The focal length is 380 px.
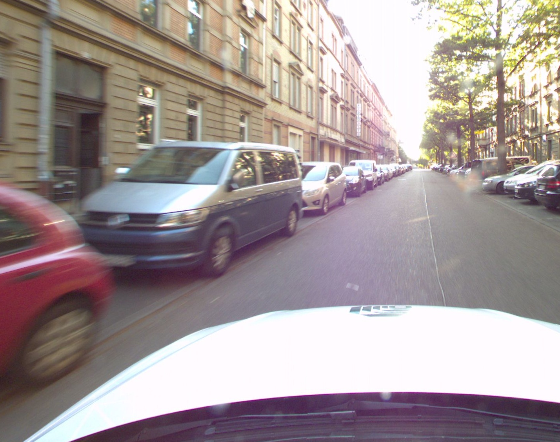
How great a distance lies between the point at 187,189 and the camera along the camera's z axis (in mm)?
5638

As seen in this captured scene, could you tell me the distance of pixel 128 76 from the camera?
11763mm

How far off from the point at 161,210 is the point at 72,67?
28.4 ft

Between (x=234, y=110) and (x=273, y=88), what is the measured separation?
5047 millimetres

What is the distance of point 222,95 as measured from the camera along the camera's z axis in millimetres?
16461

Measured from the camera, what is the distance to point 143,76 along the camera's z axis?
12386 mm

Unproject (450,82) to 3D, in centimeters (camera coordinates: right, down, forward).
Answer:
(1457, -1164, 2931)

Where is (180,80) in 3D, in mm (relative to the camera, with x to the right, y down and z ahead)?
(-3320, -4854, 13917)

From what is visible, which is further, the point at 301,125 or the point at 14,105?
the point at 301,125

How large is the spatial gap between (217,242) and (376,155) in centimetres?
6630

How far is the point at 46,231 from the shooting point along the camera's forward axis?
335 centimetres

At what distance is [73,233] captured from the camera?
3597mm

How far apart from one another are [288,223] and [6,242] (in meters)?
5.41

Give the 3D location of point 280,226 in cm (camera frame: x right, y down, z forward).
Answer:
(7, 8, 786)

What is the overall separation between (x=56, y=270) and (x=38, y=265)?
0.42 ft

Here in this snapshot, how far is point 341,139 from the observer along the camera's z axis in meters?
38.6

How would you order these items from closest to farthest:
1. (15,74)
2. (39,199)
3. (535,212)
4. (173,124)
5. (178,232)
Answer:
1. (39,199)
2. (178,232)
3. (15,74)
4. (535,212)
5. (173,124)

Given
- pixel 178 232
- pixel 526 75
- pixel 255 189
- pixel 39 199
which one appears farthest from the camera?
pixel 526 75

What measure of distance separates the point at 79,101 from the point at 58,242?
8434 millimetres

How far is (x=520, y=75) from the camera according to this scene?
20768 millimetres

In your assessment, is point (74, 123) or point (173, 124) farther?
point (173, 124)

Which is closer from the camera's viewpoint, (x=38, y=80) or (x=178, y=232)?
(x=178, y=232)

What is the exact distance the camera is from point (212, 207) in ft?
18.3
